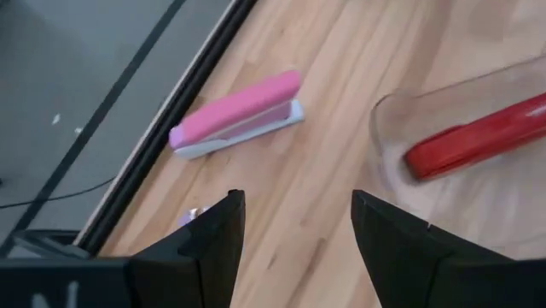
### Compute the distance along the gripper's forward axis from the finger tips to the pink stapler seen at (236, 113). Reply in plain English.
Measured along the approach axis, the fingertips are short of the pink stapler seen at (236, 113) by 0.204 meters.

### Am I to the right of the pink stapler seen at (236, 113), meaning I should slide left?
Yes

